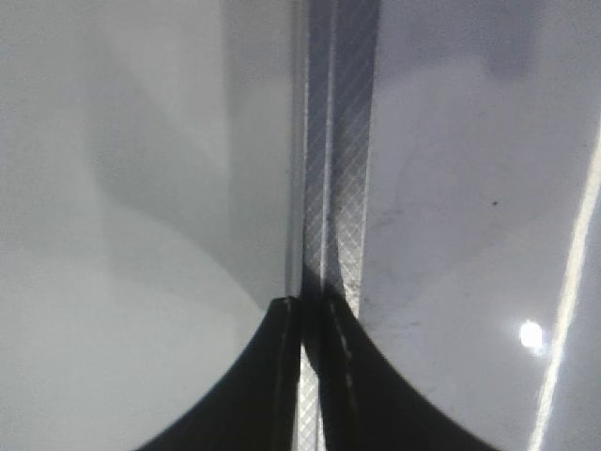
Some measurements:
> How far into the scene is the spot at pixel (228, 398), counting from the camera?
Roughly 7.4 centimetres.
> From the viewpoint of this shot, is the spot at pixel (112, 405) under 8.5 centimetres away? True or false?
false
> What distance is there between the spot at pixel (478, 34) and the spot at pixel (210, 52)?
roughly 6.0 centimetres
